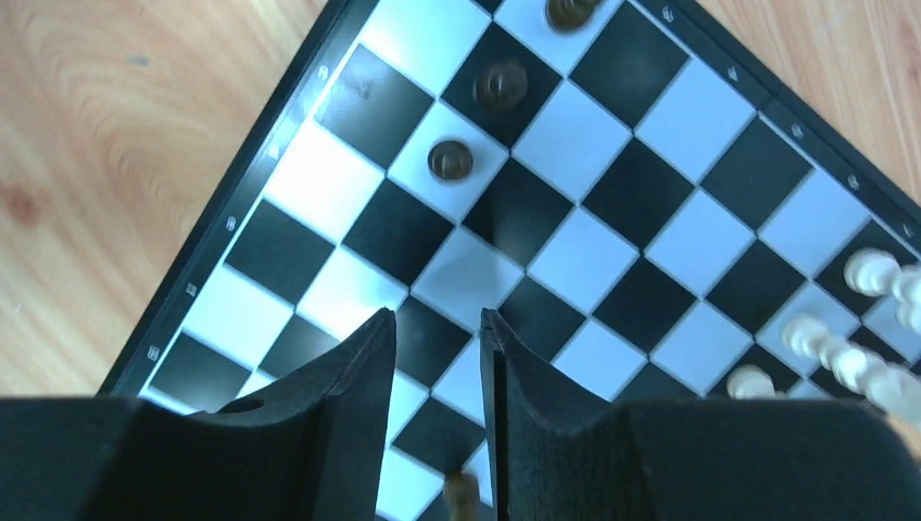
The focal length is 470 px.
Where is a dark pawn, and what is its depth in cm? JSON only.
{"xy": [449, 156], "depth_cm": 15.8}
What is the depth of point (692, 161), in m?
0.17
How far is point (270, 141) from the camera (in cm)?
16.2
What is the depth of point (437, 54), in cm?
15.6
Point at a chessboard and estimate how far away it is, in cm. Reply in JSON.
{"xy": [580, 176], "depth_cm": 16.9}
